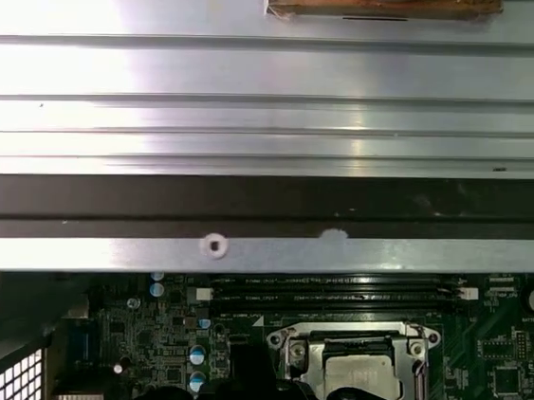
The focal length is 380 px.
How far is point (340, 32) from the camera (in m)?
0.253
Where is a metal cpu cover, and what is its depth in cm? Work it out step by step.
Location: (377, 357)
Edges: (281, 351), (427, 369)
Span in the image = sqrt((427 - 281)^2 + (369 - 351)^2) = 147 px
True span ≈ 8.5 cm
Distance = focal length * true span / span in the image = 380 * 8.5 / 147 = 22.0 cm
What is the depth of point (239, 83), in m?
0.252
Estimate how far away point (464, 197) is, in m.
0.072
